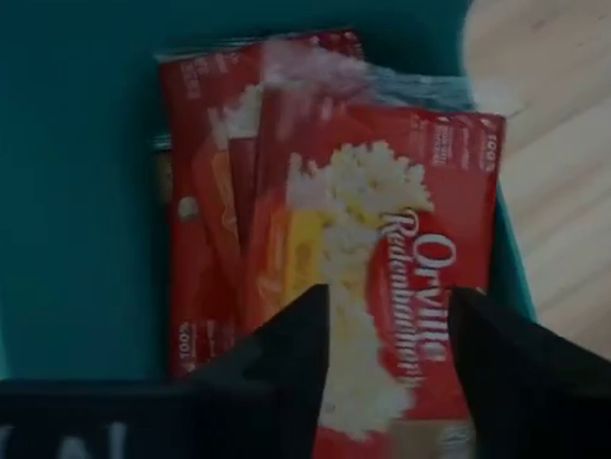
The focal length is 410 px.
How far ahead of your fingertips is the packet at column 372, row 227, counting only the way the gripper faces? About 5.8 cm.
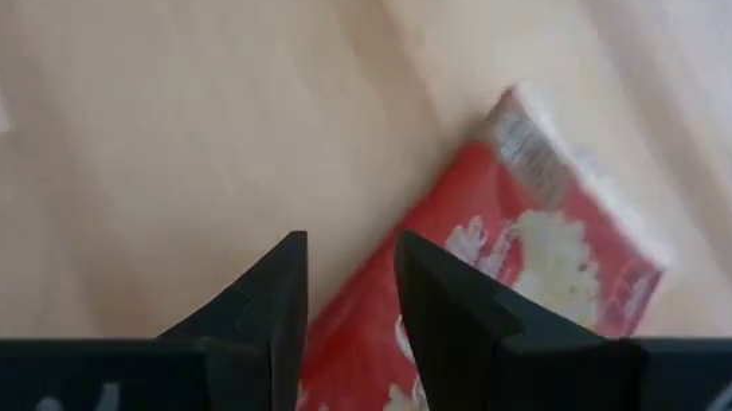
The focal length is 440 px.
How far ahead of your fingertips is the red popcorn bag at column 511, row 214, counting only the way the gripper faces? About 4.4 cm.
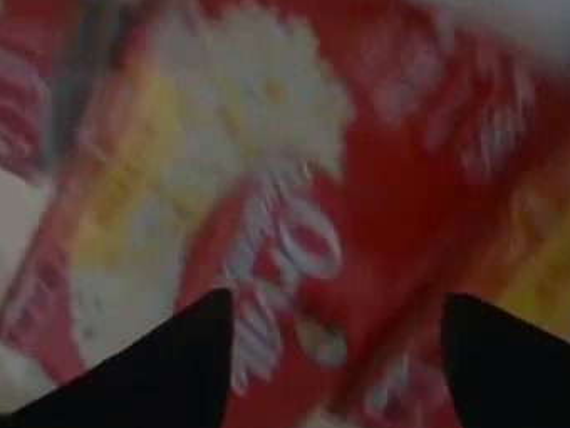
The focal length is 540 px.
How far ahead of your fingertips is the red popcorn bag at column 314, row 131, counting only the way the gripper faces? About 3.3 cm.
